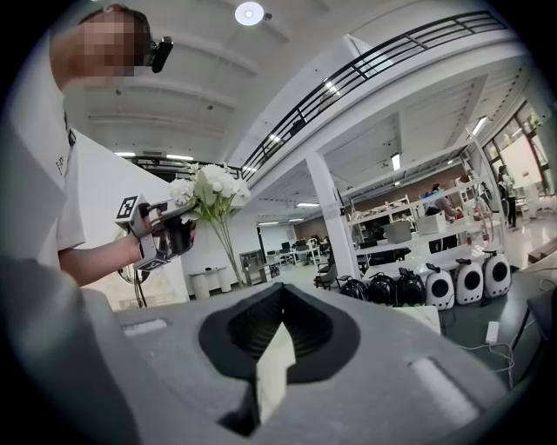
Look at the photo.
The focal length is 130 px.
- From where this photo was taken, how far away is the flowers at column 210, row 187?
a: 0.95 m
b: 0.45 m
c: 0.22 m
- c
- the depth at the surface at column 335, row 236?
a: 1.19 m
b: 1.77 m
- b
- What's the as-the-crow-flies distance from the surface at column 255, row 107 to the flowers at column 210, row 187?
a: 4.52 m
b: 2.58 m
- a
